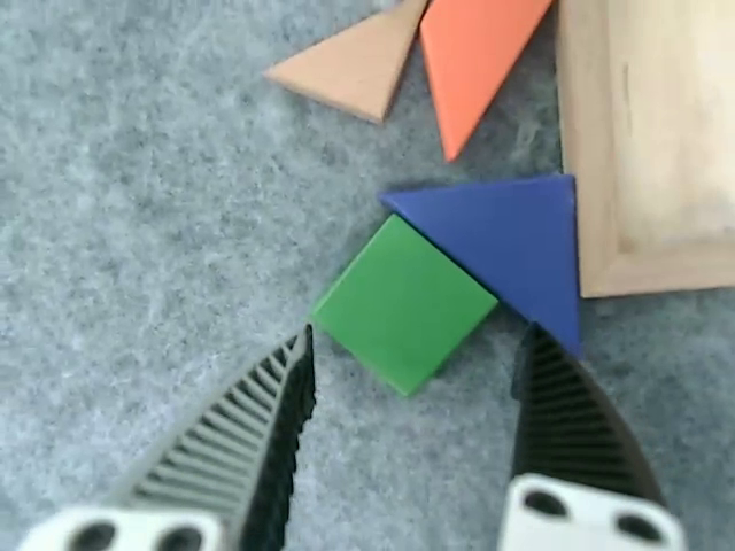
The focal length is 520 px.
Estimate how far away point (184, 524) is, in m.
0.071
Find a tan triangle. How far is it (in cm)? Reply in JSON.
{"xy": [350, 63], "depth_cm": 13.3}
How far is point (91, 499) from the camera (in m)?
0.157
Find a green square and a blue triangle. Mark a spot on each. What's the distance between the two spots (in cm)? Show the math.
Green square: pixel (402, 303), depth ~ 13.5 cm
Blue triangle: pixel (511, 235), depth ~ 13.2 cm
Offset in the image plane ~ 3.2 cm
Depth offset = 13.5 - 13.2 = 0.3 cm
Distance = sqrt(offset in the image plane**2 + depth offset**2) = sqrt(3.2**2 + 0.3**2) = 3.2 cm
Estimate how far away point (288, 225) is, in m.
0.146
